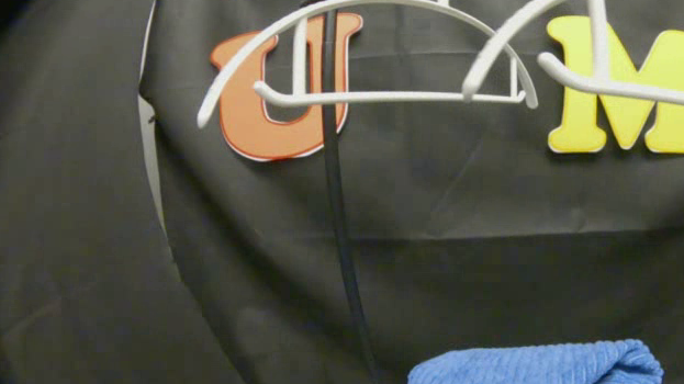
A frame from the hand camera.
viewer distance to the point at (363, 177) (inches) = 24.2
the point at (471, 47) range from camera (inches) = 19.7
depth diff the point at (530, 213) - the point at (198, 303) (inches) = -7.7
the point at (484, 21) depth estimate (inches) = 19.3
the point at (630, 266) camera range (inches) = 19.6
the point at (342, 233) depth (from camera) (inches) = 17.2
